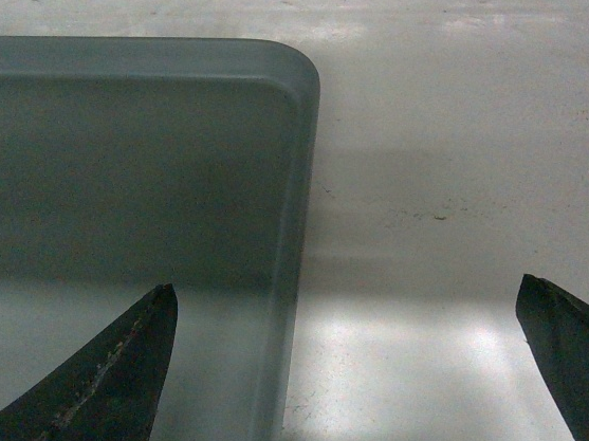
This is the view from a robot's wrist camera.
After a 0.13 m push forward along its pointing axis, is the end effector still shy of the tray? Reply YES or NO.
NO
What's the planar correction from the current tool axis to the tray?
Adjust 0.068 m left and 0.007 m up.
